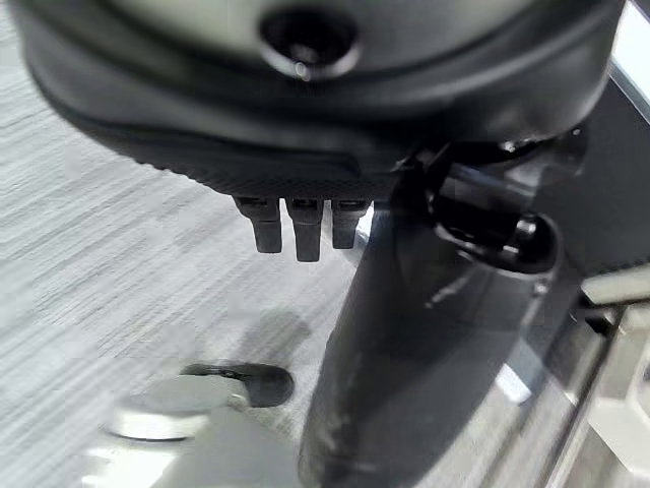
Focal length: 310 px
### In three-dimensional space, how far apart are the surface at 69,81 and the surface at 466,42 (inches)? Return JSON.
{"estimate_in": 2.3}

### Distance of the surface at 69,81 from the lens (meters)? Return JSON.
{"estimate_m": 0.047}

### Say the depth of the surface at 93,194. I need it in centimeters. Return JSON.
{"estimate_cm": 57.2}

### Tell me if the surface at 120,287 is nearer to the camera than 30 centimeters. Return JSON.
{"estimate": false}

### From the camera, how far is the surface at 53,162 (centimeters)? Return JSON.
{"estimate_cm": 56.5}

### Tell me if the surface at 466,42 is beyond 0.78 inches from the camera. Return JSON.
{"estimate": true}

